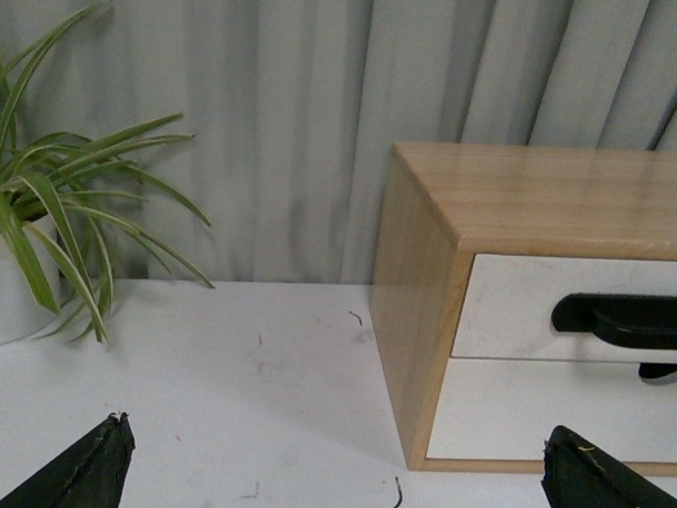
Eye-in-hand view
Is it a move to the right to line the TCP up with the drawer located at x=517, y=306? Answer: Yes.
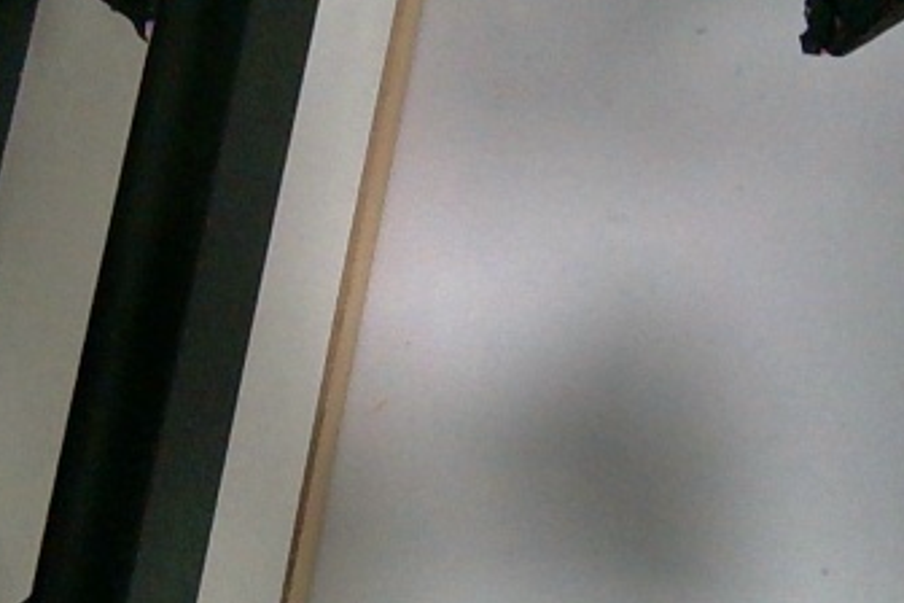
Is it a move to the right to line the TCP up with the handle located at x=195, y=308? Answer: No.
